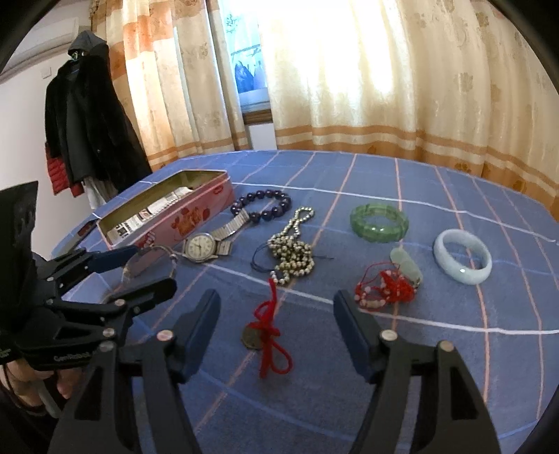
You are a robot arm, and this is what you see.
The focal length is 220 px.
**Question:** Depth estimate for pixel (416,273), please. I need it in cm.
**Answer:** 15.0 centimeters

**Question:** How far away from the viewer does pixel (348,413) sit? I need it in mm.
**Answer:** 87 millimeters

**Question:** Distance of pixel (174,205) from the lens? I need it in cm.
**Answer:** 24.4 centimeters

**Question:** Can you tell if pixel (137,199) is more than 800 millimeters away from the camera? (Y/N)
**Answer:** N

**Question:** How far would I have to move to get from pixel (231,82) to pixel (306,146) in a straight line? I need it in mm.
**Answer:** 455 millimeters

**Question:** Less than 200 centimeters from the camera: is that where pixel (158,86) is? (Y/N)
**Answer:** Y

